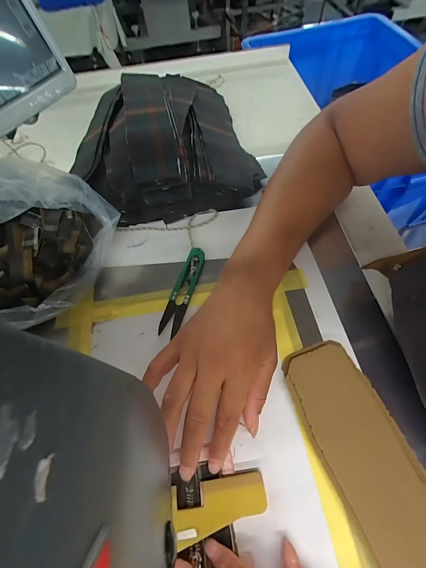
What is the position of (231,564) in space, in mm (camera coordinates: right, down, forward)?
(12, 185, 182)

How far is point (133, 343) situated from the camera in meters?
0.279

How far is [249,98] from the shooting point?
50.2cm

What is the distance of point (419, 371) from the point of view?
0.223 metres

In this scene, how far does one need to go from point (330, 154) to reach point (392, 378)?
243 mm

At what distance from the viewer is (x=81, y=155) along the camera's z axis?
424 mm

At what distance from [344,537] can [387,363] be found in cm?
16.0

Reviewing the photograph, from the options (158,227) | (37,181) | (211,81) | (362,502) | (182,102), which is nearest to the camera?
(362,502)

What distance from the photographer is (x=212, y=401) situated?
0.207 metres

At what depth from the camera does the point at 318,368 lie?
9.73 inches

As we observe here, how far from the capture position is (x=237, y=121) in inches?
18.03

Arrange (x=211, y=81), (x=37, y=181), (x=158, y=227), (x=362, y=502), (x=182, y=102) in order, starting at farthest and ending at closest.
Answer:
(x=211, y=81) → (x=182, y=102) → (x=158, y=227) → (x=37, y=181) → (x=362, y=502)

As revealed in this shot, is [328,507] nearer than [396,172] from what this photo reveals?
Yes

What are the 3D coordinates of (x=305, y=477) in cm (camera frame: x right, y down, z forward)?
(7.3, 15.4, 21.9)

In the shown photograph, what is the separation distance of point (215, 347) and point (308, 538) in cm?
15.3

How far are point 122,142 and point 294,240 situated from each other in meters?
0.252

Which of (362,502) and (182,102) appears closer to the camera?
(362,502)

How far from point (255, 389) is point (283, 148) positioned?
375 millimetres

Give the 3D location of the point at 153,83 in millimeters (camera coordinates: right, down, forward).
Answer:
(-95, -316, 434)

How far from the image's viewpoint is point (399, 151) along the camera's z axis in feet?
0.899

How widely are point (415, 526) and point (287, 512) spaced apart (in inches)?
3.46

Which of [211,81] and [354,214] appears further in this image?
[211,81]

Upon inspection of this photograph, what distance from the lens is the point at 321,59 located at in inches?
29.56
